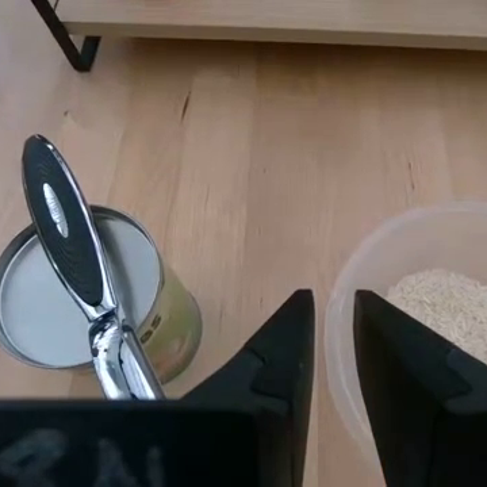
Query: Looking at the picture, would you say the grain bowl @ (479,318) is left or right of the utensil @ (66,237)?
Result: right
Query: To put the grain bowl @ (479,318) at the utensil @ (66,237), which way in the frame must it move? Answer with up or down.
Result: up
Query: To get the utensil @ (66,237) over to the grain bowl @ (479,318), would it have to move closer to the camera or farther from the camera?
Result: farther
